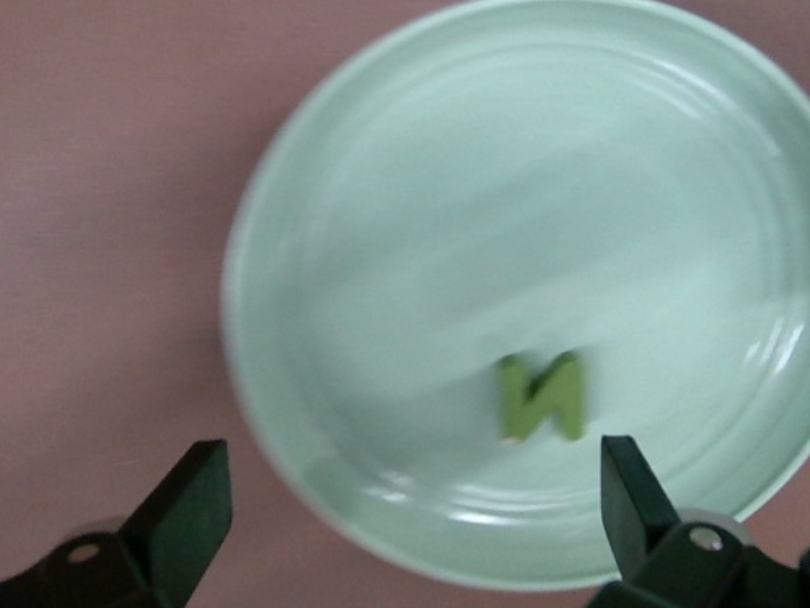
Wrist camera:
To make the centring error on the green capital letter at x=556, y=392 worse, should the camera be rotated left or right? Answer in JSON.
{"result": "left"}
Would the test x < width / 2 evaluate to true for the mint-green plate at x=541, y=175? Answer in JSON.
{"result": "no"}
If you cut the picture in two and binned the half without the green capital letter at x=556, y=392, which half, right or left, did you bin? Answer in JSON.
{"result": "left"}
